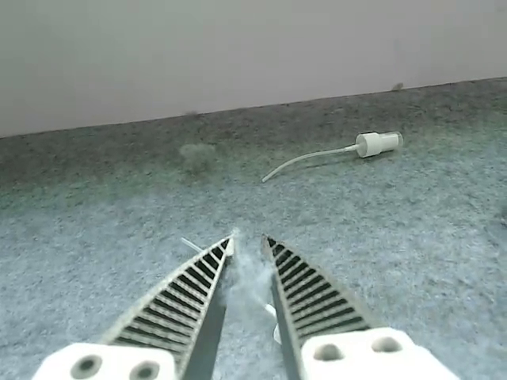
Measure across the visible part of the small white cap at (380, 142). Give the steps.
Physical size ≈ 4.6 cm
Edges: (358, 146), (402, 139)
Size in the image = √((402 − 358)² + (146 − 139)²) = 45 px
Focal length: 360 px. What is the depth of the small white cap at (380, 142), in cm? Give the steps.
Distance = focal length × physical size / size in the image = 360 × 4.6 / 45 = 36.8 cm
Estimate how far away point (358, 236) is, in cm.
27.6
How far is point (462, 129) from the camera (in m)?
0.382
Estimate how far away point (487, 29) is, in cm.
43.2
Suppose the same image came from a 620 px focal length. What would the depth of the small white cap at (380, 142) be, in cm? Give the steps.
Distance = focal length × physical size / size in the image = 620 × 4.6 / 45 = 63.4 cm
